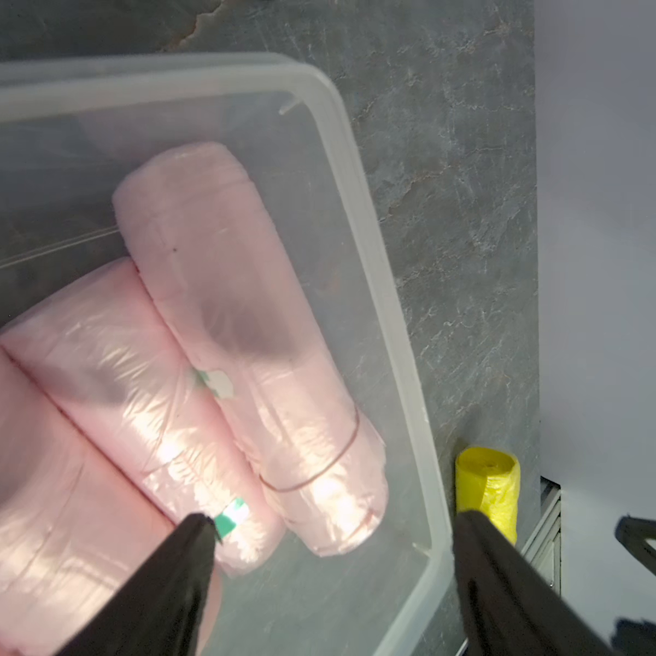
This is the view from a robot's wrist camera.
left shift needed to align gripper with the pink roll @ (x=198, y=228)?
yes
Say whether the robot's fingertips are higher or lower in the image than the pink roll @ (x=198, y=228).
lower
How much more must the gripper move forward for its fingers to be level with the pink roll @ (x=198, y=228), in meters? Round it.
approximately 0.05 meters
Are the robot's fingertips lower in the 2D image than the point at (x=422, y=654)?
no
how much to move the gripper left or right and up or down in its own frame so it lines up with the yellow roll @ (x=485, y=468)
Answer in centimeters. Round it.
right: 14 centimeters; down: 16 centimeters
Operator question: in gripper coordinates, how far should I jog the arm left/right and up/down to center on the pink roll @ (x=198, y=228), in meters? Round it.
left: 0.04 meters; up: 0.06 meters
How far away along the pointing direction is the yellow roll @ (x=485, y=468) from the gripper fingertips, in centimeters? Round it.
approximately 17 centimeters
